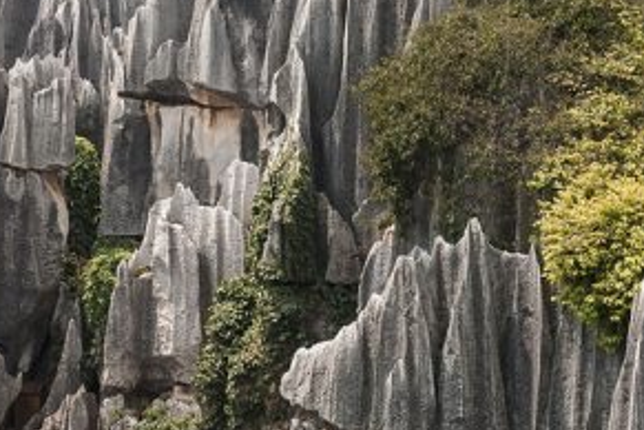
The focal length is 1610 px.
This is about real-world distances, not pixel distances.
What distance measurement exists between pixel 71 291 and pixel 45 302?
0.63m

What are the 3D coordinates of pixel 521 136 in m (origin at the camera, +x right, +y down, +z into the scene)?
(2.37, -0.93, 19.44)

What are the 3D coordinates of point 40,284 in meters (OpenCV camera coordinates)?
(-5.42, 1.34, 30.81)

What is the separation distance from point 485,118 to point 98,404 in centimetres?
1167

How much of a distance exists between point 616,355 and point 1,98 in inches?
721

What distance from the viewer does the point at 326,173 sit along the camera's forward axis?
22932 mm

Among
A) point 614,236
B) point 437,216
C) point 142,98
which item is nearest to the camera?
point 614,236

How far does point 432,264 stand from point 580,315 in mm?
2121

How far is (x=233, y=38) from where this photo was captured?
29.1m

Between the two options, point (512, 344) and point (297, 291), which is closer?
point (512, 344)

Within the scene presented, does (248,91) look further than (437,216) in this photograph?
Yes

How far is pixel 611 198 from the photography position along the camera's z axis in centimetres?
1651

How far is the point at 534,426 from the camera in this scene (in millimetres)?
17118

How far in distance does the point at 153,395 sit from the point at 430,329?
362 inches

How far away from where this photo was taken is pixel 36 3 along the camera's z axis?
3900 centimetres

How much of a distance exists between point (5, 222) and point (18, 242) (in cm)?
46

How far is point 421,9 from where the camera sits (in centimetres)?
2193

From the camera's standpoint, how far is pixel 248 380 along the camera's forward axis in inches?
848

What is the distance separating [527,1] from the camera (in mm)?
20812

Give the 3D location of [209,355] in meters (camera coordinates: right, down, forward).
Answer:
(-1.58, 1.96, 22.39)

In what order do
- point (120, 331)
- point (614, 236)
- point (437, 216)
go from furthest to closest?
point (120, 331) > point (437, 216) > point (614, 236)

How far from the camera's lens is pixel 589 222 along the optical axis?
53.6 ft

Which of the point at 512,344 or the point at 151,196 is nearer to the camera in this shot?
the point at 512,344
